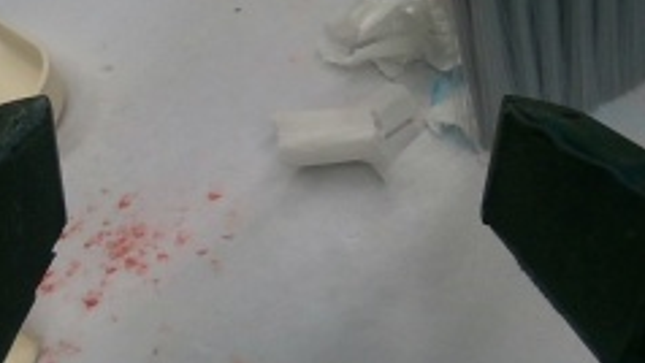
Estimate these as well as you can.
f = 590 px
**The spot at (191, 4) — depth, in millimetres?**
260 millimetres.

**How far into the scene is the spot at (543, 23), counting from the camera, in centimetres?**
17 centimetres.

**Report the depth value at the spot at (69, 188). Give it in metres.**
0.20 metres.

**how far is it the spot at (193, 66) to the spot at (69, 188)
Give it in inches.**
3 inches.

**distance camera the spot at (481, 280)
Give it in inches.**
6 inches.

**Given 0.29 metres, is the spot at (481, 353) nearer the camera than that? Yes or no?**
Yes.

